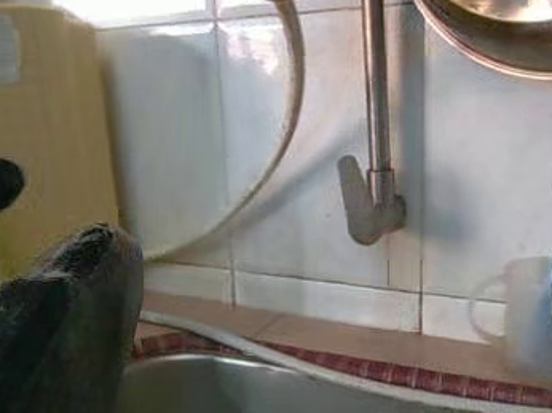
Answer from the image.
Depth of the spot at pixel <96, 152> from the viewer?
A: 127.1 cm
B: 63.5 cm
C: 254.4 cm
B
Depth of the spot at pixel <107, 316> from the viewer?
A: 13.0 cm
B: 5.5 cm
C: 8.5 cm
C
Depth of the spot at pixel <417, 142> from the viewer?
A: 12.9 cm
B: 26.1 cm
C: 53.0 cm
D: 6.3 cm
C
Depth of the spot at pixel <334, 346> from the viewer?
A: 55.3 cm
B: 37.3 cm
A
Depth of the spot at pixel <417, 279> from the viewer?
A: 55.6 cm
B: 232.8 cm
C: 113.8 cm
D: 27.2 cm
A
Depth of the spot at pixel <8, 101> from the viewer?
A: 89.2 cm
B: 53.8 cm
B
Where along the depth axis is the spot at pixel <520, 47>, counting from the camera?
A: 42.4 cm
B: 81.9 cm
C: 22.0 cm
A
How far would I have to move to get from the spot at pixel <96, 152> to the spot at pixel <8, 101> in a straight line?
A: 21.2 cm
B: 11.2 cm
B
